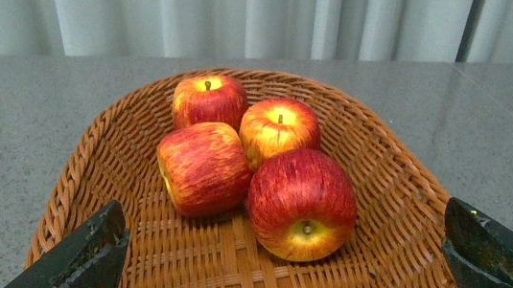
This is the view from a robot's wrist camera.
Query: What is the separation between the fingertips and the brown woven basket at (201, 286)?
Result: about 0.165m
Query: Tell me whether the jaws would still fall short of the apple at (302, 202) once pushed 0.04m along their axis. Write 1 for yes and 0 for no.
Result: 1
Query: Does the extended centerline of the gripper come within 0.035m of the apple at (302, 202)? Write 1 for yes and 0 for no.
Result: 0
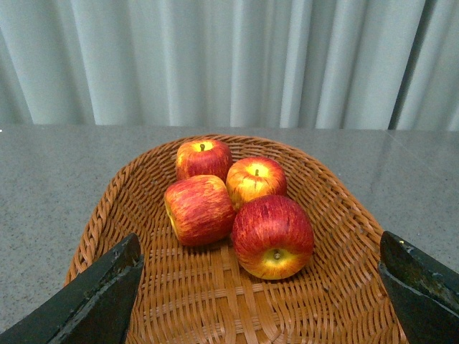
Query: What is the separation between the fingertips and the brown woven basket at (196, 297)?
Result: about 0.164m
